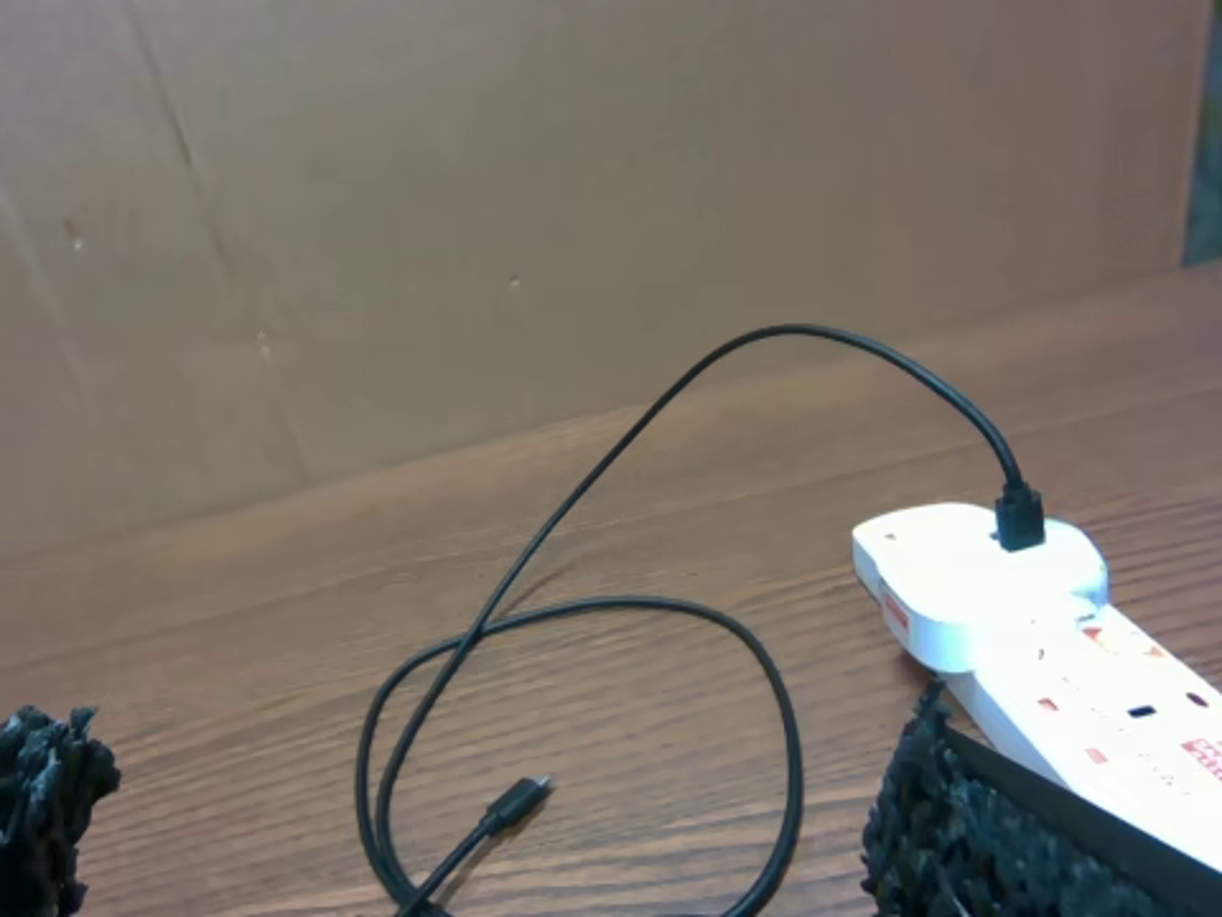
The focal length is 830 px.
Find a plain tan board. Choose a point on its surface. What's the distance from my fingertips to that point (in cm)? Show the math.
Where the fingertips would meet: at (489, 757), depth ≈ 9.5 cm
Plain tan board: at (540, 189), depth ≈ 57.0 cm
Forward = object depth - fingertip depth = 57.0 - 9.5 = 47.5 cm
Right of the fingertips ≈ 3.4 cm
Down from the fingertips ≈ -21.7 cm
Straight-line distance = √(forward² + right² + down²) = √(47.5² + 3.4² + (-21.7)²) = 52.3 cm
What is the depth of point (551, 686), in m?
0.378
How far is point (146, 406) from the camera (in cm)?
63.2
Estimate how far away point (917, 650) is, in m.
0.300
